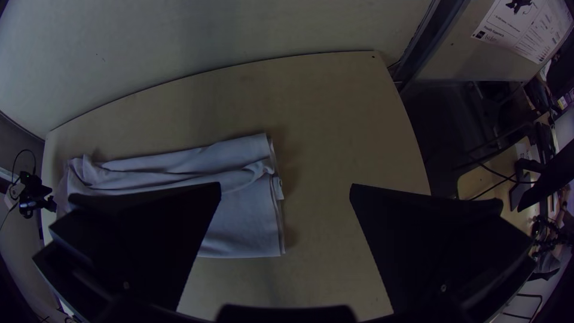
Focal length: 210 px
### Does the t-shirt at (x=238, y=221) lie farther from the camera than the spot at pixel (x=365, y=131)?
No

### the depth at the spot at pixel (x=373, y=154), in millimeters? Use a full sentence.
Along the camera's viewing axis, the spot at pixel (x=373, y=154) is 342mm out.

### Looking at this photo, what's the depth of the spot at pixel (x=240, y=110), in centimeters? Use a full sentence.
The spot at pixel (x=240, y=110) lies at roughly 37.4cm from the camera.

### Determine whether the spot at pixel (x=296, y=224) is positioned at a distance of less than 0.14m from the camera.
No

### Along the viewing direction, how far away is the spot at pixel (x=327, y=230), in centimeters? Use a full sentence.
Measured from the camera, the spot at pixel (x=327, y=230) is 30.0cm away.

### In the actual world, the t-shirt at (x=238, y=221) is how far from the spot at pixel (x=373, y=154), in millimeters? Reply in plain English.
Straight-line distance, the t-shirt at (x=238, y=221) to the spot at pixel (x=373, y=154): 257mm.

